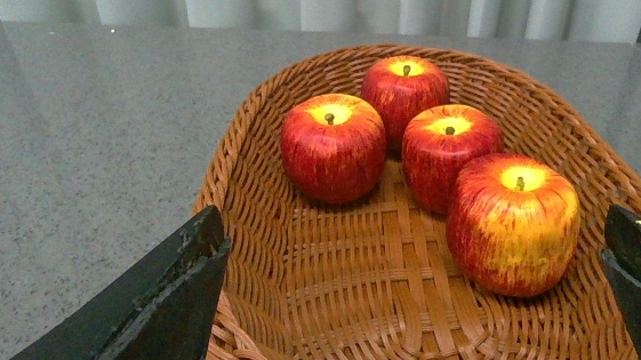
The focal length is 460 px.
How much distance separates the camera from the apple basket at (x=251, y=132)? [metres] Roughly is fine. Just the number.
0.30

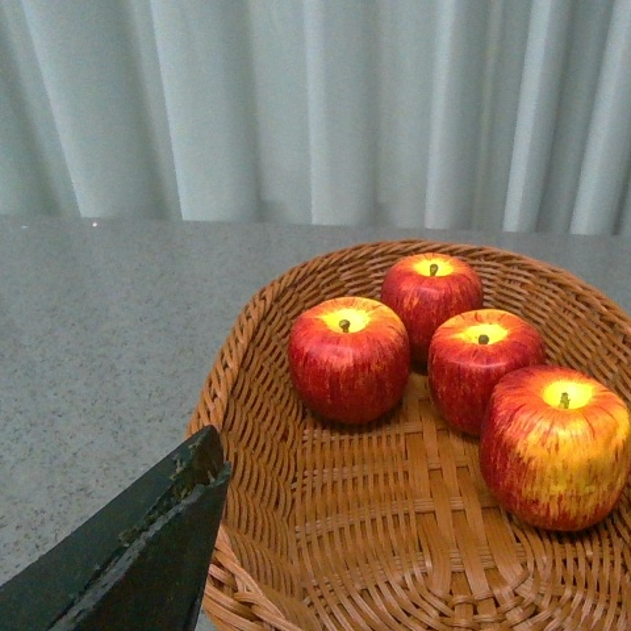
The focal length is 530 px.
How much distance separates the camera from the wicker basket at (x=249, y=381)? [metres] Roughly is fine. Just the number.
0.27

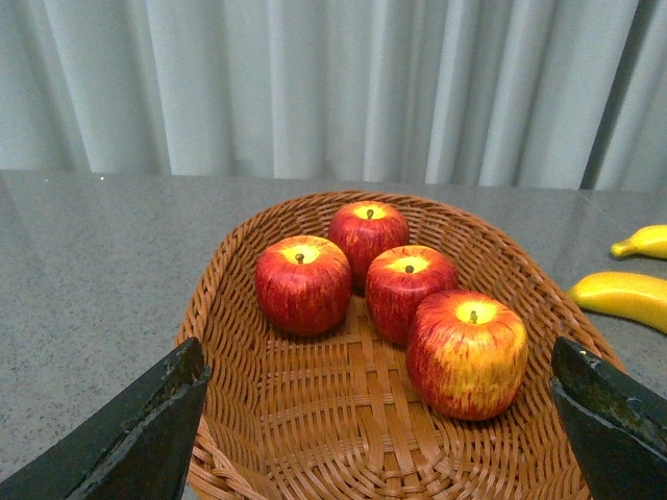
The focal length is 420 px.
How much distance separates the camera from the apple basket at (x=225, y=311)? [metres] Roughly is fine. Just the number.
0.27

